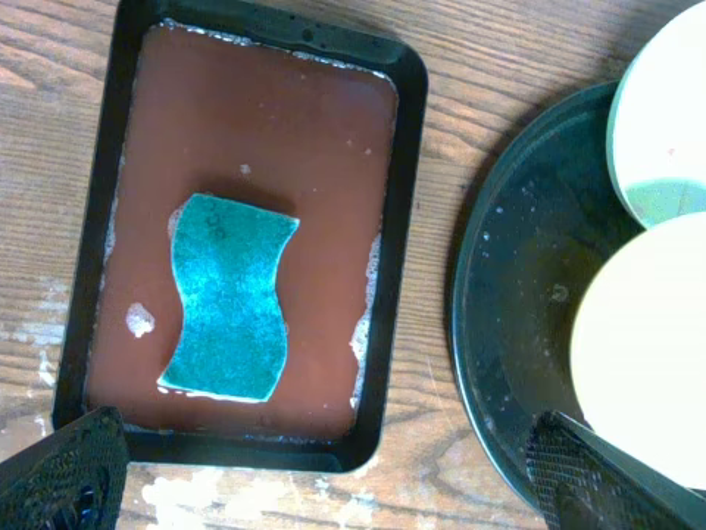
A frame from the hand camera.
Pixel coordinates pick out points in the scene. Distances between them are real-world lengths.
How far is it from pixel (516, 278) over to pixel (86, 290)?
about 290 millimetres
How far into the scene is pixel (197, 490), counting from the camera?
about 302 millimetres
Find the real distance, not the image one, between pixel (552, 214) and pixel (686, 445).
about 183 millimetres
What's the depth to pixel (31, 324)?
about 275 millimetres
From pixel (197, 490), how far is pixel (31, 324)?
about 146 millimetres
